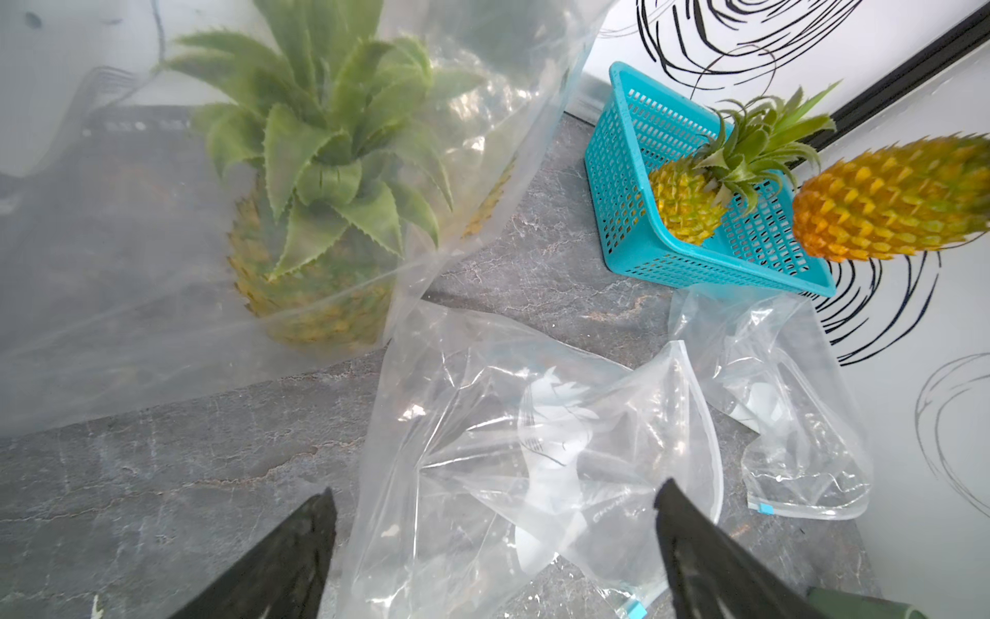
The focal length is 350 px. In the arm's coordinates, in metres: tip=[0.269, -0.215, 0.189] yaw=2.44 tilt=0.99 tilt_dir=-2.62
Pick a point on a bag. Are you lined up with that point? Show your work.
Bag: at (527, 443)
Where the gripper would land if it went straight down: (372, 495)
Error right in the image ≈ 0.129 m
Error up in the image ≈ 0.037 m
Image right, in the arm's axes = (cos(yaw), sin(yaw)) = (cos(2.44), sin(2.44)) = (-0.764, 0.645)
Image up, in the arm's axes = (-sin(yaw), cos(yaw)) = (-0.645, -0.764)
Move = error right × image right + error up × image up = 0.129 × (-0.764, 0.645) + 0.037 × (-0.645, -0.764) = (-0.122, 0.055) m
New position = tip + move = (0.269, -0.215) + (-0.122, 0.055) = (0.147, -0.160) m
Length of the move = √((-0.122)² + 0.055²) = 0.134 m
Lined up (within 0.02 m)? 0.134 ≥ 0.02, so no
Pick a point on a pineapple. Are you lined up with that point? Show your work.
Pineapple: at (898, 200)
Where the gripper would land if it went straight down: (372, 495)
Error right in the image ≈ 0.358 m
Error up in the image ≈ 0.207 m
Image right, in the arm's axes = (cos(yaw), sin(yaw)) = (cos(2.44), sin(2.44)) = (-0.764, 0.645)
Image up, in the arm's axes = (-sin(yaw), cos(yaw)) = (-0.645, -0.764)
Move = error right × image right + error up × image up = 0.358 × (-0.764, 0.645) + 0.207 × (-0.645, -0.764) = (-0.407, 0.073) m
New position = tip + move = (0.269, -0.215) + (-0.407, 0.073) = (-0.138, -0.142) m
Length of the move = √((-0.407)² + 0.073²) = 0.413 m
Lined up (within 0.02 m)? 0.413 ≥ 0.02, so no
